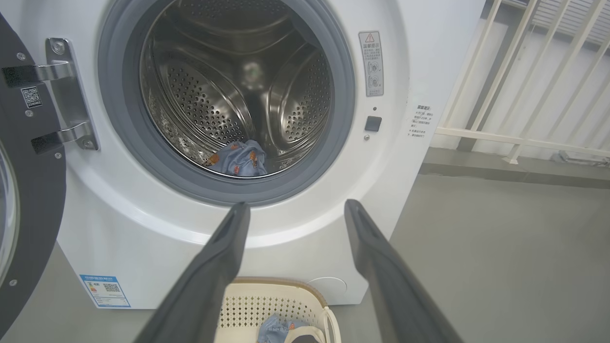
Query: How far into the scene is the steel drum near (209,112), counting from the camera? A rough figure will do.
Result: approximately 62 cm
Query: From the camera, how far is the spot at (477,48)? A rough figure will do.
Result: approximately 107 cm
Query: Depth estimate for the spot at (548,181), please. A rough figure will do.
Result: approximately 130 cm
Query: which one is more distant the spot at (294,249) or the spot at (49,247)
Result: the spot at (294,249)
